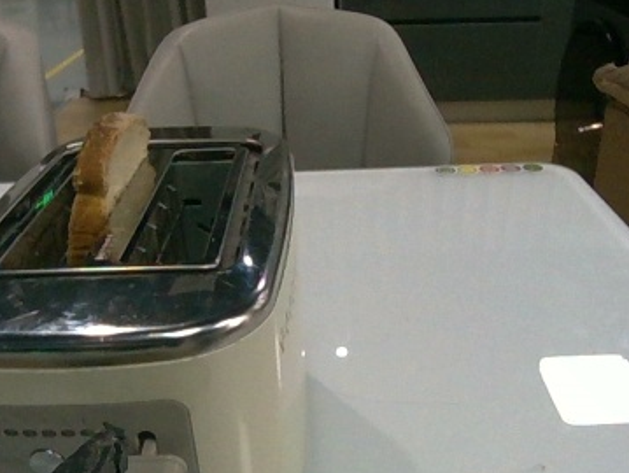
Q1. Could you figure out which of the spot at (417, 316) and the spot at (386, 155) is farther away?
A1. spot at (386, 155)

Q2. i need the depth for the spot at (279, 74)
I need it in centimetres. Just the number.
A2. 106.7

Q3. quick q: the spot at (494, 232) farther from cam than the spot at (256, 11)? Yes or no?
A3. no

Q4. Which has the larger distance to the camera, the spot at (91, 183) or the spot at (6, 93)?
A4. spot at (6, 93)

